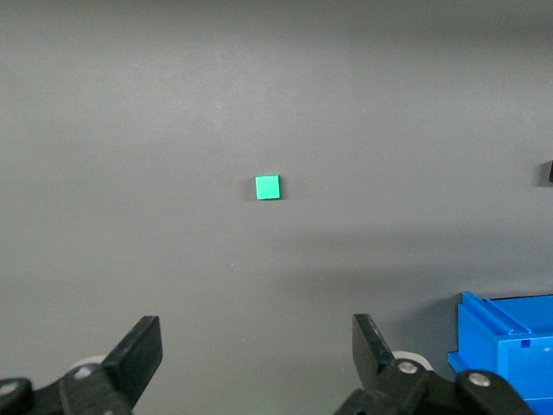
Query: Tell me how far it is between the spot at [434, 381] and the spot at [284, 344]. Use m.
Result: 0.545 m.
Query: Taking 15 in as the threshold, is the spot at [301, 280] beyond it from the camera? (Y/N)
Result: Y.
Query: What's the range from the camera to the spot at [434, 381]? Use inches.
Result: 4.1 in.
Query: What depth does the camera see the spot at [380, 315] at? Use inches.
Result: 23.6 in.
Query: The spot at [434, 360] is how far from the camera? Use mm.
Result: 614 mm.
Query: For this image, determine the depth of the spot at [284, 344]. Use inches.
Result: 24.1 in.
